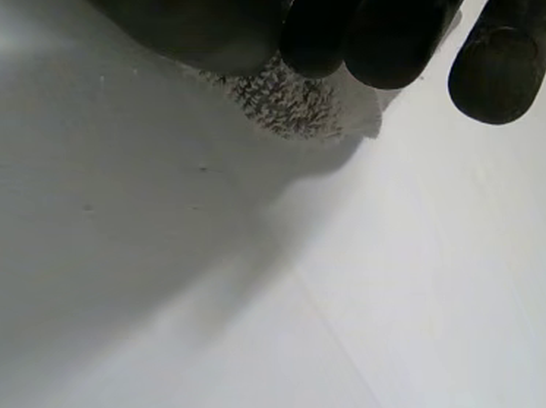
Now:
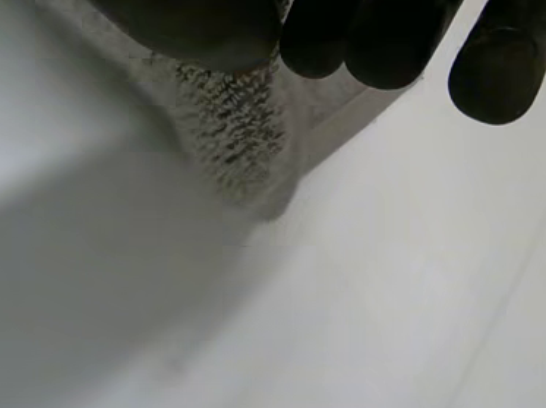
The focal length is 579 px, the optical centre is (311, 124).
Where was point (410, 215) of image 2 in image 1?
[493, 362]
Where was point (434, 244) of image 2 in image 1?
[523, 404]
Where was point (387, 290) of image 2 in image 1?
out of view
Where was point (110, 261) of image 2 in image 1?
out of view
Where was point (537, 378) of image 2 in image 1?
out of view
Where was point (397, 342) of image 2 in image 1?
out of view
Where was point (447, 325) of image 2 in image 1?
out of view
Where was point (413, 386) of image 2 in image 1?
out of view
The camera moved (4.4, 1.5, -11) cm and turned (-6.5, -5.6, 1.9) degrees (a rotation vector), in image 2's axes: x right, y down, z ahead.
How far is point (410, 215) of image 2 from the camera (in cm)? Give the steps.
In image 1: (493, 362)
Lens distortion: small
Corrected for the turn = (493, 362) rotated by (6.5, 5.6, -1.9) degrees = (556, 288)
Shift in x = 556 − 410 = 146 px
Pixels from centre = 556 − 311 = 245 px
Depth = (focal length × move right − pixels from centre × move ahead) ÷ shift = (579 × 4.4 − 245 × (-11)) ÷ 146 = (2547.6 − (-2695)) ÷ 146 = 5242.6 ÷ 146 = 35.9 cm
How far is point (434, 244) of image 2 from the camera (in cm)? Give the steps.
In image 1: (523, 404)
Lens distortion: small
Corrected for the turn = (523, 404) rotated by (6.5, 5.6, -1.9) degrees = (586, 329)
Shift in x = 586 − 434 = 152 px
Pixels from centre = 586 − 311 = 275 px
Depth = (focal length × move right − pixels from centre × move ahead) ÷ shift = (579 × 4.4 − 275 × (-11)) ÷ 152 = (2547.6 − (-3025)) ÷ 152 = 5572.6 ÷ 152 = 36.7 cm
